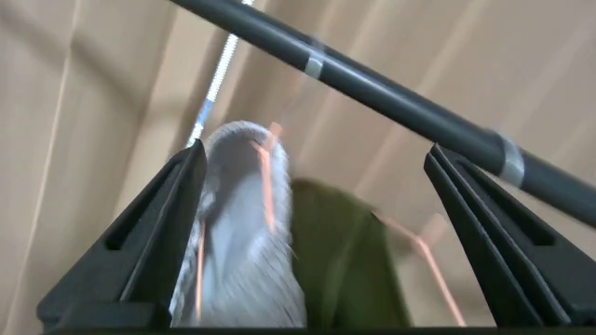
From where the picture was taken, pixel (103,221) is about 587 millimetres away.
